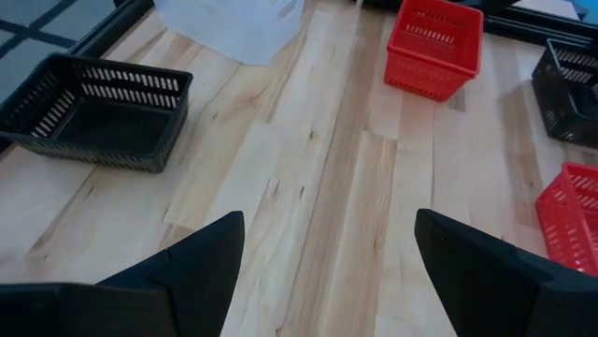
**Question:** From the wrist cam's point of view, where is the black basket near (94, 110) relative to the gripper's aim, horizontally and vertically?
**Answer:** I'd say 248 mm to the left and 4 mm up.

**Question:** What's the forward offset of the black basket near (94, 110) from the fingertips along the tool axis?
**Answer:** It's 249 mm.

